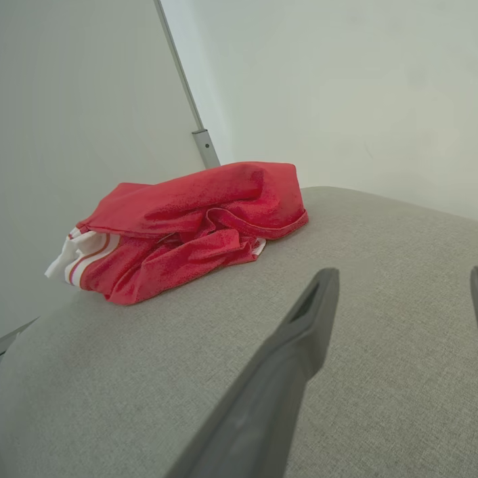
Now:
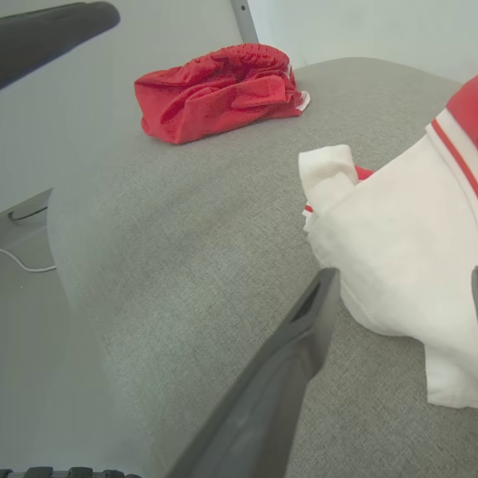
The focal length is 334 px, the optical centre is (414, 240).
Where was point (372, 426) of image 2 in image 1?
out of view
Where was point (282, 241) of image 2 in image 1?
hidden
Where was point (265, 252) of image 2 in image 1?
hidden
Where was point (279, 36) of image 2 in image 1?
hidden
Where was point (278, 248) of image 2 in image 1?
hidden
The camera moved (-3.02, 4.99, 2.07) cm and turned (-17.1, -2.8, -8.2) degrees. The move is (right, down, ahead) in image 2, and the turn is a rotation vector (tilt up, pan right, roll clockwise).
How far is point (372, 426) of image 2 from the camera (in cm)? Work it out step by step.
Same point in image 1: out of view, so can't triangulate
Depth ~ 14.8 cm
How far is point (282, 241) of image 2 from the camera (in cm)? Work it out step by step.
Same point in image 1: hidden, so can't triangulate
Depth ~ 21.7 cm
